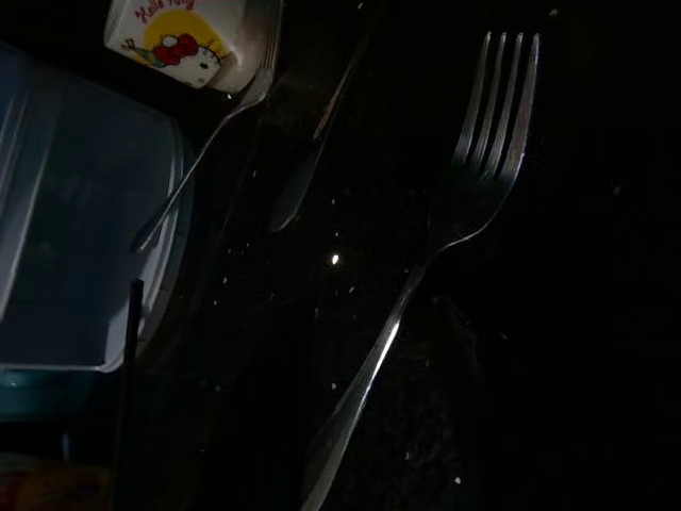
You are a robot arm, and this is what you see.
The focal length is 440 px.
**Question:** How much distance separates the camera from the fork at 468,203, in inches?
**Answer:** about 5.0 inches

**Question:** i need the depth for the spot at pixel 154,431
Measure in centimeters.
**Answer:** about 28.6 centimeters

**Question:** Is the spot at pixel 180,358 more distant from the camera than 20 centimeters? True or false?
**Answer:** true

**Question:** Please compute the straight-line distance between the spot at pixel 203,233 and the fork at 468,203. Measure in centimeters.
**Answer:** about 21.3 centimeters

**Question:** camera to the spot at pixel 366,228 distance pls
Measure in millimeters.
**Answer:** about 167 millimeters

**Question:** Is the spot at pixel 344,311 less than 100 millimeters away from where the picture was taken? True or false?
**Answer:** false

